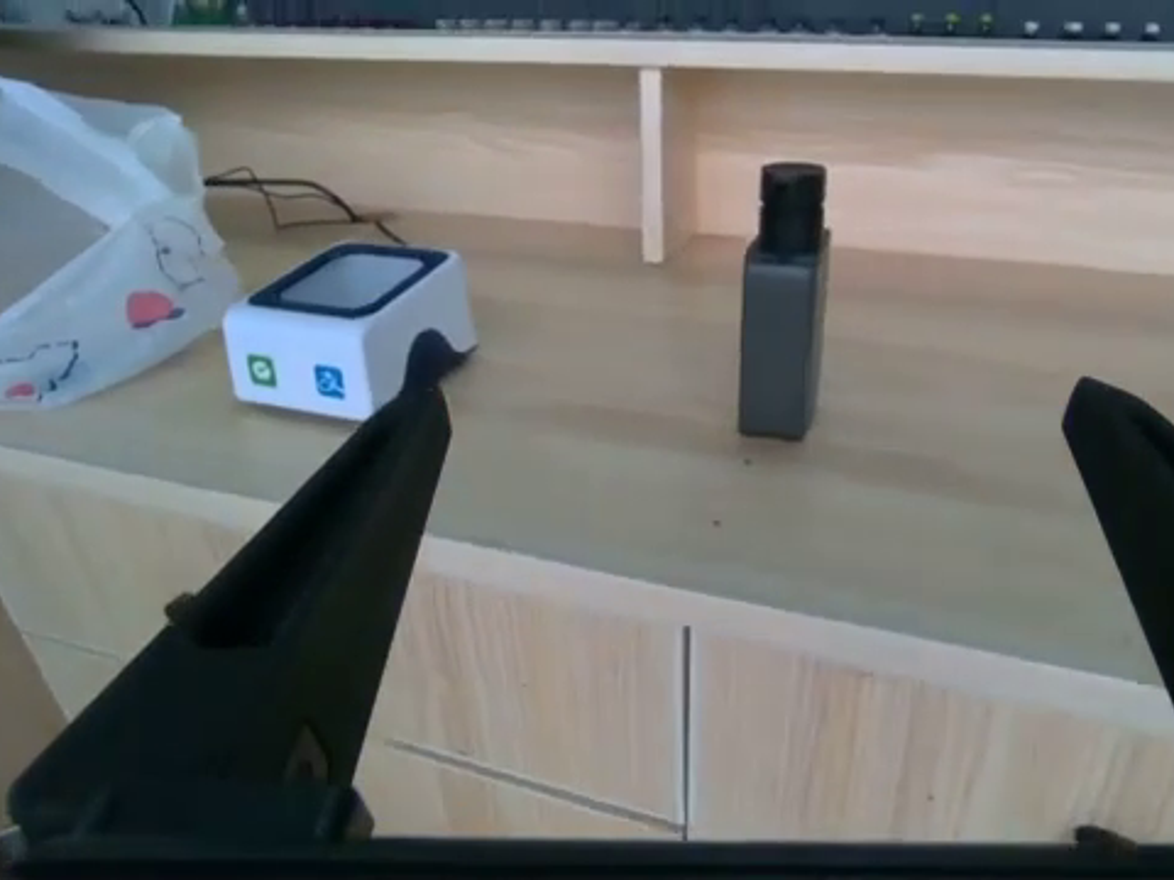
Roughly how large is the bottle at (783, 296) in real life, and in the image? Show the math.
Real span ≈ 13.0 cm
Edges: (773, 435), (794, 162)
Span in the image = √((794 - 773)² + (435 - 162)²) = 274 px
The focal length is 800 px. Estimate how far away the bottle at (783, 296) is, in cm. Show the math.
Distance = focal length × real span / span in the image = 800 × 13.0 / 274 = 38.0 cm
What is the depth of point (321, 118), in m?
0.80
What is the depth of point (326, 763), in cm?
7.9
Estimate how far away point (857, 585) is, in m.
0.32
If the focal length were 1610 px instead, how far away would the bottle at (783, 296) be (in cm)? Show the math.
Distance = focal length × real span / span in the image = 1610 × 13.0 / 274 = 76.4 cm
